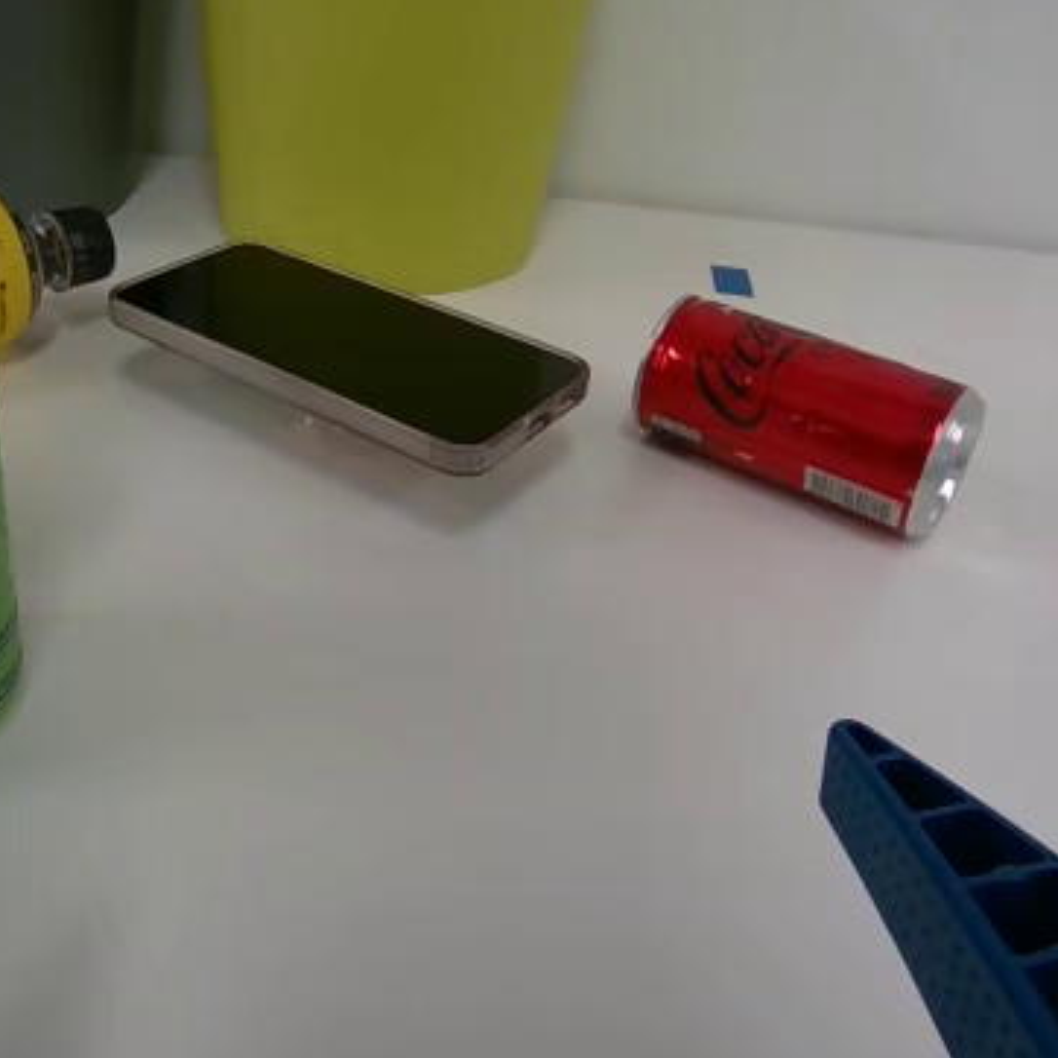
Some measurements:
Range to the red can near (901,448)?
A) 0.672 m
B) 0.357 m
B) 0.357 m
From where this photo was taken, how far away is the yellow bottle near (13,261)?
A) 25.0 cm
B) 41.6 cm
B) 41.6 cm
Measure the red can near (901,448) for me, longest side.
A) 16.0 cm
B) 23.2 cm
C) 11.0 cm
C) 11.0 cm
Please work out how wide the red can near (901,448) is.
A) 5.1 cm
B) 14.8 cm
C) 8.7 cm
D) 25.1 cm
A) 5.1 cm
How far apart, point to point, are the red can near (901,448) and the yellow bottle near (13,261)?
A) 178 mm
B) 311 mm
B) 311 mm
